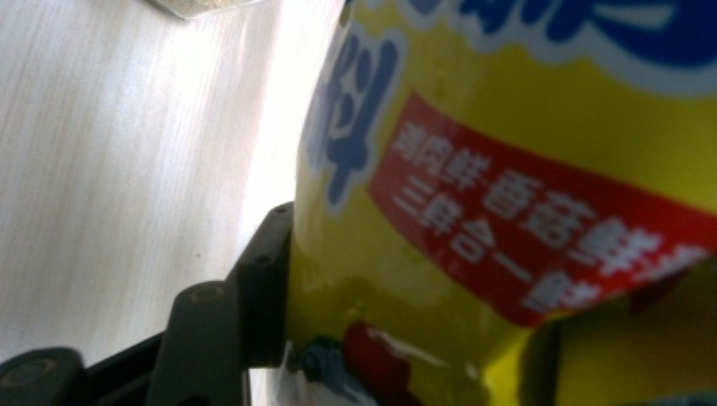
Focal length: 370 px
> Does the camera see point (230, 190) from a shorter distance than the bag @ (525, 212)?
No.
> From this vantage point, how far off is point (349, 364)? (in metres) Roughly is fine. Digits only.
0.07
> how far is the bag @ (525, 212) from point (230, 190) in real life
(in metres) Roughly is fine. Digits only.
0.18
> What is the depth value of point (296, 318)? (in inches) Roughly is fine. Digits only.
3
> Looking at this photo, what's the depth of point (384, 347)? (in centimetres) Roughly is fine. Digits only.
6
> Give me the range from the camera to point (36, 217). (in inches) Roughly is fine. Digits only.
5
